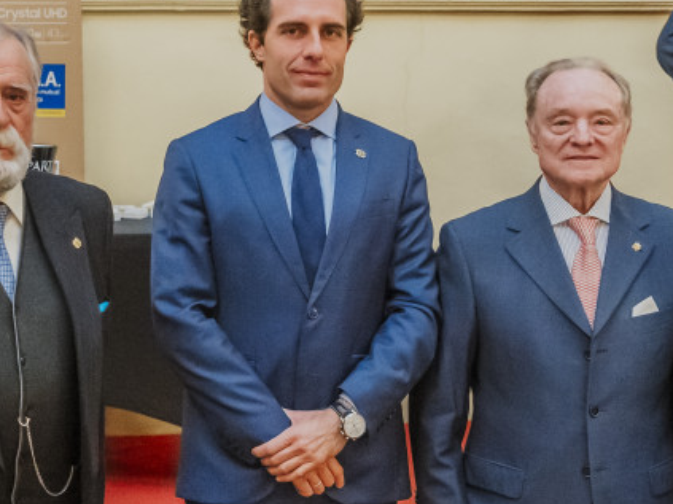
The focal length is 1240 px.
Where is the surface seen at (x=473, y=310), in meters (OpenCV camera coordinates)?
(0.25, 0.11, 2.30)

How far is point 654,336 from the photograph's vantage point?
2.28m

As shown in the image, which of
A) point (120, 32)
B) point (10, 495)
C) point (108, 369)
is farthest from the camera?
point (120, 32)

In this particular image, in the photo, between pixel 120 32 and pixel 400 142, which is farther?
pixel 120 32

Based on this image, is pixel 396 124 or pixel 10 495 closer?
pixel 10 495

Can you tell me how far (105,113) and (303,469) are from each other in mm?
2692

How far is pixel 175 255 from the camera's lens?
2.22 metres

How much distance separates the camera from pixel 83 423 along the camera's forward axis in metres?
2.09

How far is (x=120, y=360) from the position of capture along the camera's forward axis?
148 inches

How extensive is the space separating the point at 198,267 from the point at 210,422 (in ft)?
0.92

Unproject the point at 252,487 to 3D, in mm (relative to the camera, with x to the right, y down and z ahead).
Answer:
(-148, 414, 2161)

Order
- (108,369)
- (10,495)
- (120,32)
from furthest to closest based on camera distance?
(120,32) > (108,369) > (10,495)

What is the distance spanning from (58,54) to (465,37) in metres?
1.52

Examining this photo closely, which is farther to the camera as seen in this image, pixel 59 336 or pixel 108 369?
pixel 108 369

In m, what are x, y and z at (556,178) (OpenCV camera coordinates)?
(0.40, -0.13, 2.33)

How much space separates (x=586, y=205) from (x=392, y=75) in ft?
8.04

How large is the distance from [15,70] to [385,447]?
932 millimetres

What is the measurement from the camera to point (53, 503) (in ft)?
6.88

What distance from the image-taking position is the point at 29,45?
220 cm

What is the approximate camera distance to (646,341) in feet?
7.44

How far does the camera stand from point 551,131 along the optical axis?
2306 mm

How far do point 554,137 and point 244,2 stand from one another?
0.64m

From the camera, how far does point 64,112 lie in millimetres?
4214
